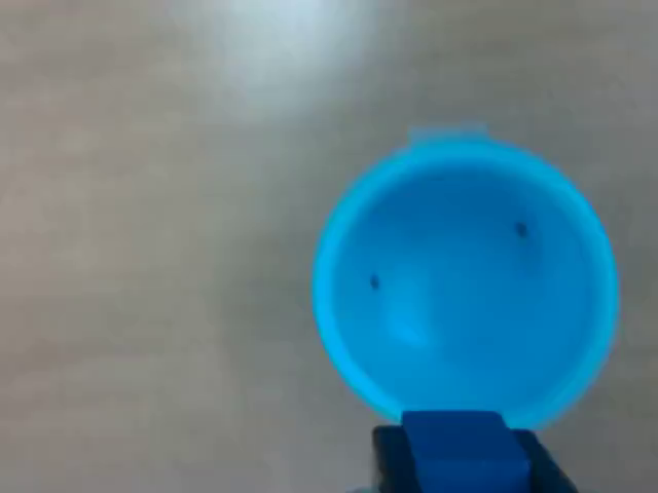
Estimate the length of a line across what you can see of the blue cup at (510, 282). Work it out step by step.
Actual span ≈ 10.0 cm
Edges: (314, 271), (617, 289)
Span in pixels = √((617 − 314)² + (289 − 271)²) = 304 px
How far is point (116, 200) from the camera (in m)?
0.297
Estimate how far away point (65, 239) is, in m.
0.304
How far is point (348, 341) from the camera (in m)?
0.230
